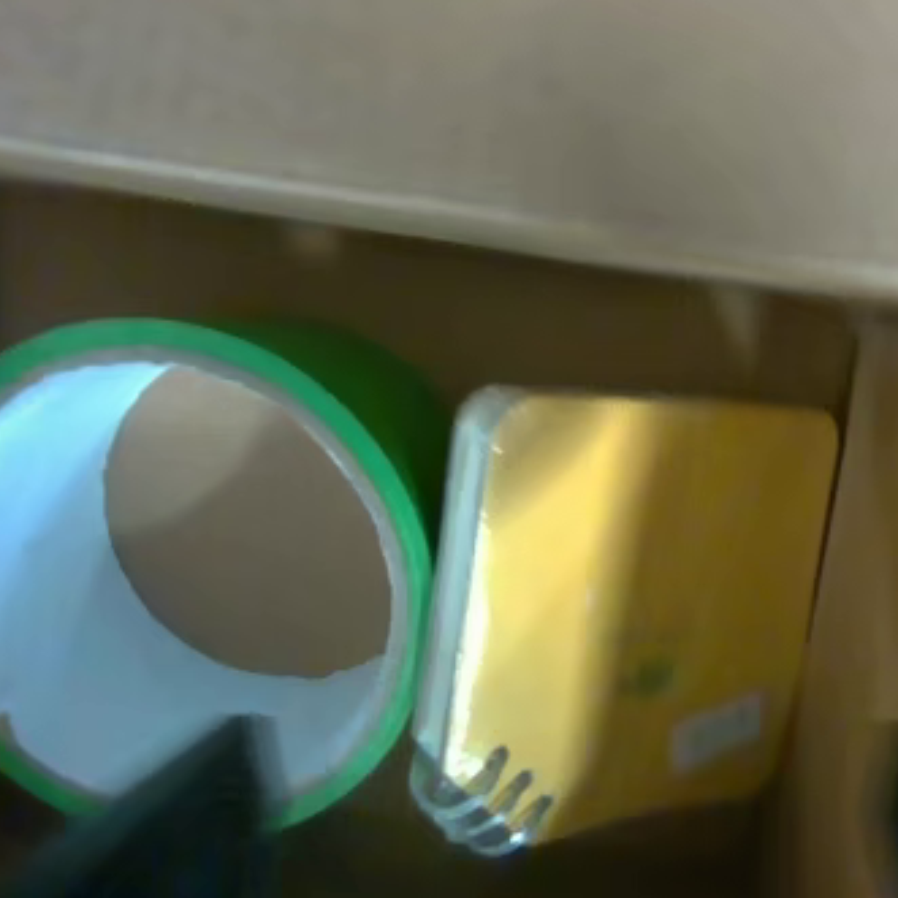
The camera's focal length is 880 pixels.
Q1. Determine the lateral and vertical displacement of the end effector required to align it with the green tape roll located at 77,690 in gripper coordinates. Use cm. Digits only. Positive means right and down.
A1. -9.6, 4.3

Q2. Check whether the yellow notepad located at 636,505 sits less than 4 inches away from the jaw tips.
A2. yes

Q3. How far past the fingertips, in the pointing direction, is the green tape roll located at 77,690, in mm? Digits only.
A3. 60

